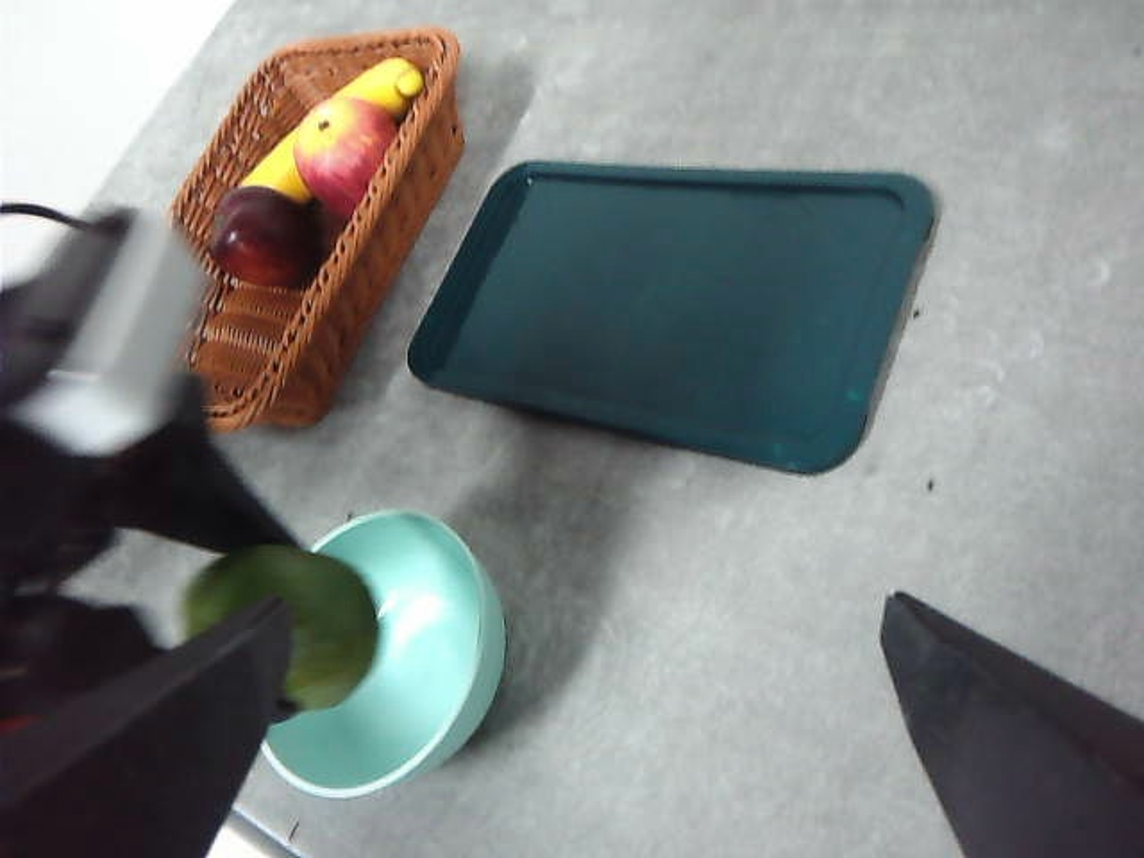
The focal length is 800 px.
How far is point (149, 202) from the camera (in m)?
0.70
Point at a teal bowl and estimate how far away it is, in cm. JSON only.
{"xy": [420, 662], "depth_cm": 39.2}
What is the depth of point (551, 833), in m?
0.33
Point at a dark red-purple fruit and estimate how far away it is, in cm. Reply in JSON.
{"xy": [261, 236], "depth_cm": 49.6}
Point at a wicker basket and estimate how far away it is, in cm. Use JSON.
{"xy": [376, 233], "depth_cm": 48.9}
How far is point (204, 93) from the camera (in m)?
0.75
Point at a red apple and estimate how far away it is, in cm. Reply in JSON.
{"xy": [345, 152], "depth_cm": 49.4}
